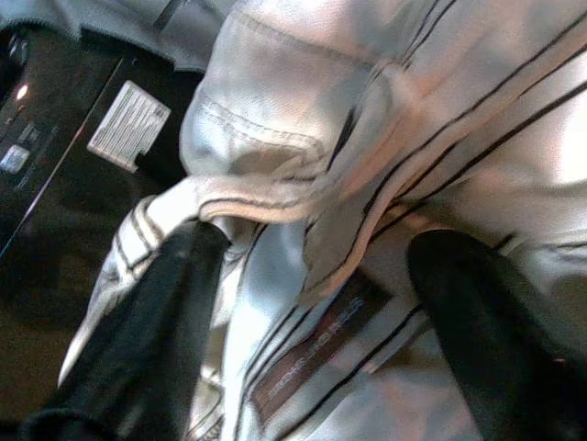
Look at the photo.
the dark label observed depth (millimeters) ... 105
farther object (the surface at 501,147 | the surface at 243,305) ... surface at 243,305
